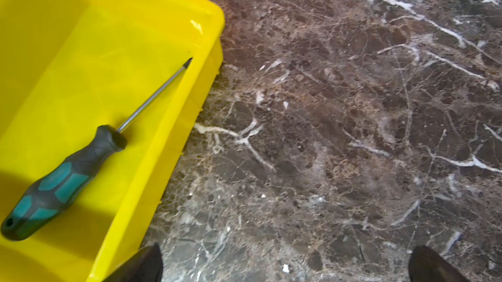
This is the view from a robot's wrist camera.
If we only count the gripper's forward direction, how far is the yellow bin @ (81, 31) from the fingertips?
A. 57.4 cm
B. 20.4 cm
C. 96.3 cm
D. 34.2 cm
B

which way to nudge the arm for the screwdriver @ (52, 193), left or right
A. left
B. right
A

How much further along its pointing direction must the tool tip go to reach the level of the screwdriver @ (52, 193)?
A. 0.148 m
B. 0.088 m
B

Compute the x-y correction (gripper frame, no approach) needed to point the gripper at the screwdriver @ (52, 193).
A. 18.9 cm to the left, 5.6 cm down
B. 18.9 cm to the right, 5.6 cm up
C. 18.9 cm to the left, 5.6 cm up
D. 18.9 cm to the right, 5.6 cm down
A

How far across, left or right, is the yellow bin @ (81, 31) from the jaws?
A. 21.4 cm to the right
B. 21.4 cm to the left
B

